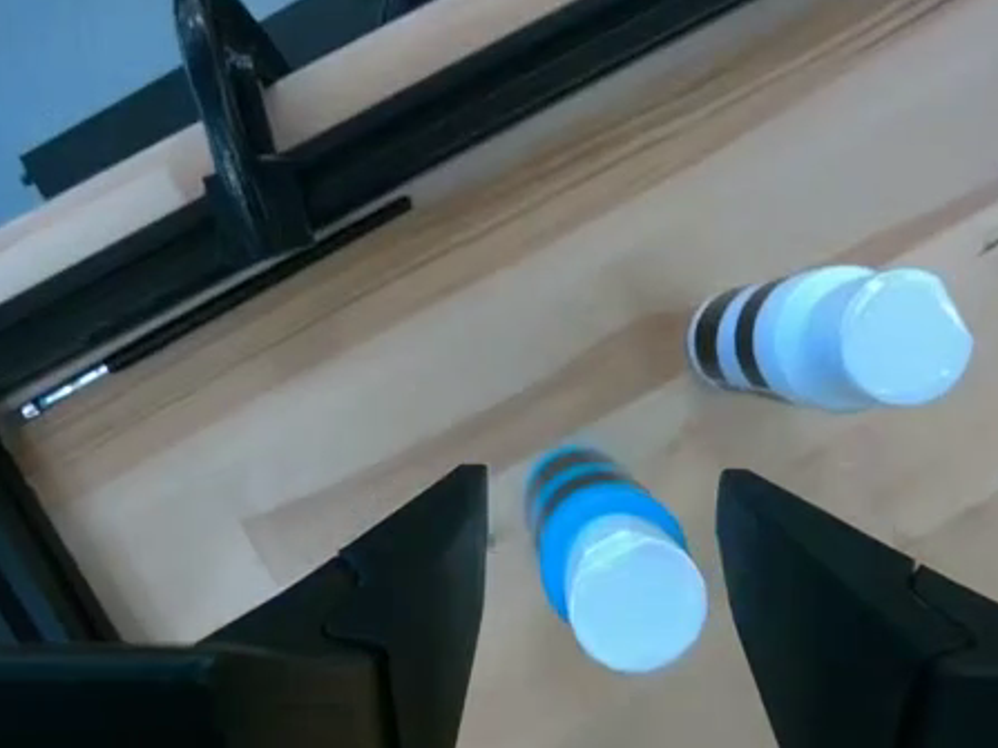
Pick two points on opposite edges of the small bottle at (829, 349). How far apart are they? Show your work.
Actual size ≈ 3.2 cm
Edge pixels: (829, 266), (829, 409)
Size in pixels = 409 − 266 = 143 px
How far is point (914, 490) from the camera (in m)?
0.242
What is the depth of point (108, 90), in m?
1.051
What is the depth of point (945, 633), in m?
0.060
